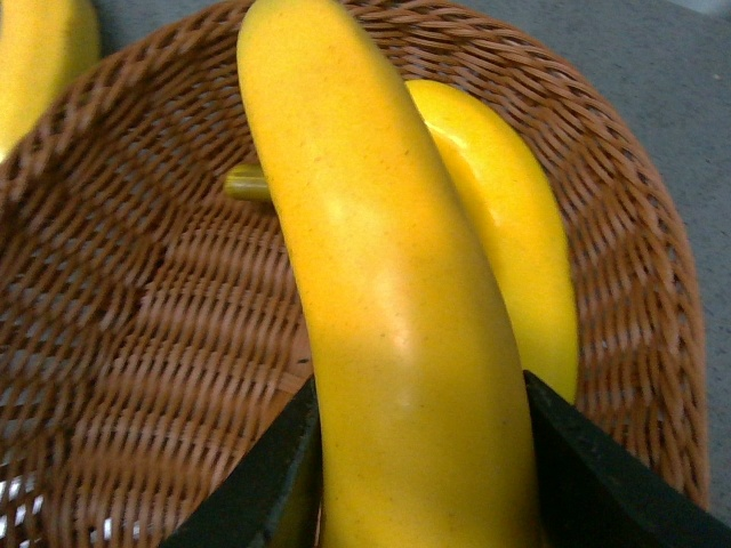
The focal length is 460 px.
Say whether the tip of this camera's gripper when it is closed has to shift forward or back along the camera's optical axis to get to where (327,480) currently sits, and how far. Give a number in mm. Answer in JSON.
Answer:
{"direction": "back", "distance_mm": 22}

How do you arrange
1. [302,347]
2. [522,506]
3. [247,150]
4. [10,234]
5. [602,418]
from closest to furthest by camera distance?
[522,506] < [10,234] < [602,418] < [302,347] < [247,150]

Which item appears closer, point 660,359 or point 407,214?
point 407,214

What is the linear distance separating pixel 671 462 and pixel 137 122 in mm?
237

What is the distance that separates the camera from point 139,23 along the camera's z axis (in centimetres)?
28.4

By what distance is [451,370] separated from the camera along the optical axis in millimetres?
72

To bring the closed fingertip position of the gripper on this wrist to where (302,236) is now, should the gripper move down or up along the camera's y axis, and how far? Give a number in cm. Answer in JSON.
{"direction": "up", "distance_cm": 3.0}

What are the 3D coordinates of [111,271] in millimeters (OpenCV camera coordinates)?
(-107, -4, 191)

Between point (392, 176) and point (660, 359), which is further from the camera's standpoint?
point (660, 359)

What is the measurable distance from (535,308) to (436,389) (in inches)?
4.97

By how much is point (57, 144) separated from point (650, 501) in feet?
0.662

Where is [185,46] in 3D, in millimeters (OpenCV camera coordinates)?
(-77, -100, 192)

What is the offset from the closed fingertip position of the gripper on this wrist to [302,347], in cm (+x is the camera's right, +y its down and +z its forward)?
(-3.7, 0.8, 10.5)

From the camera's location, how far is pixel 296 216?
8.5 centimetres

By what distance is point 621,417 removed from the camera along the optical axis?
17.2 centimetres

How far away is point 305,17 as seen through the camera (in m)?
0.093

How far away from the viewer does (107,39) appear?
276 millimetres

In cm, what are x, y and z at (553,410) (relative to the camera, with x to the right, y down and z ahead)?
(3.5, 2.5, 8.5)

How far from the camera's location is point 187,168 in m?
0.215

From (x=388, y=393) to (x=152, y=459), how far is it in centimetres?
15.0

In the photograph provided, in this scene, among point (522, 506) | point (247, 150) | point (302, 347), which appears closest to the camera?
point (522, 506)

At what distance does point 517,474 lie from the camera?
2.87 inches

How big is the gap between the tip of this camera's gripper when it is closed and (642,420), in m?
0.117

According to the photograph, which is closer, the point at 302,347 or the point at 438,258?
the point at 438,258

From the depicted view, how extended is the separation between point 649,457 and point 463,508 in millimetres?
127

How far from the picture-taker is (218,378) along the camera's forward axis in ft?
0.641

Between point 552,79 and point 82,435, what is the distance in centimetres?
25.5
